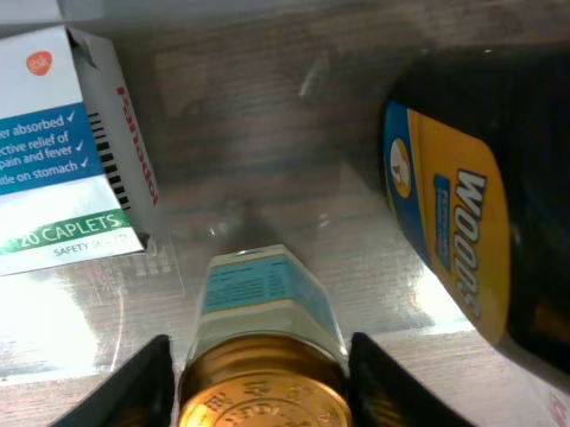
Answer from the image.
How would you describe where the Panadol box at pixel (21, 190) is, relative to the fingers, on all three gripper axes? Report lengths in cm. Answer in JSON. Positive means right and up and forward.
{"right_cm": -4.9, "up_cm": 4.2, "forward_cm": 0.2}
